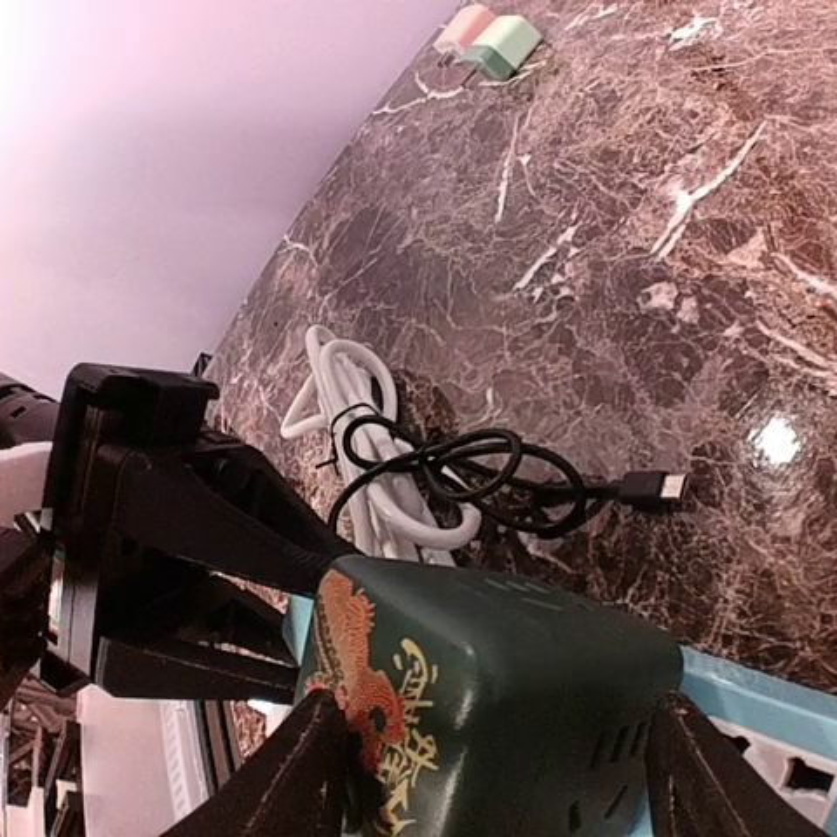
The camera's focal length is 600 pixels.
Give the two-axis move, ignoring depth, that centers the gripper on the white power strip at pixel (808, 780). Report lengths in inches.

right: 2.2 / down: 0.3

